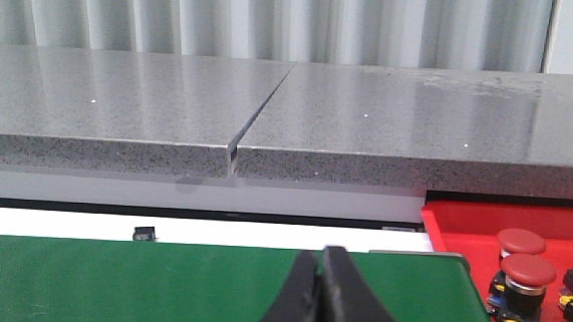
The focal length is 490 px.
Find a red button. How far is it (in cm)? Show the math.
Position in the image: (527, 269)
Endpoints: (503, 270), (554, 270)
Size in pixels = 554 - 503 = 51 px
Real size ≈ 3.5 cm
Distance from the camera = focal length * real size / size in pixels = 490 * 3.5 / 51 = 33.6 cm
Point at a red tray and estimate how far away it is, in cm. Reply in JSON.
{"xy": [463, 228], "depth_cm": 56.3}
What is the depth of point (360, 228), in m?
0.581
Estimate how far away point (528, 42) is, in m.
1.080
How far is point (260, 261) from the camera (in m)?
0.374
